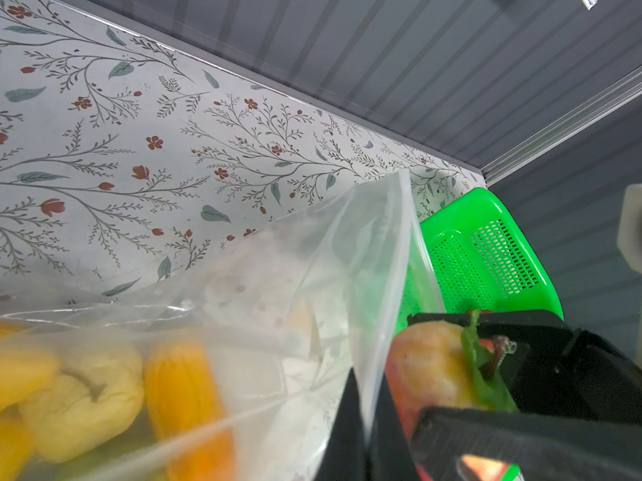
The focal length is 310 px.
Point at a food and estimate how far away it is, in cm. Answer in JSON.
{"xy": [82, 411], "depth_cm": 18.4}
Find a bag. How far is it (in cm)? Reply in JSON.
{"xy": [188, 381], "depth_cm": 21.7}
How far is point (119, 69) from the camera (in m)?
0.356
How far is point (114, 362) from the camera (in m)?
0.208
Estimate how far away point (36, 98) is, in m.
0.296
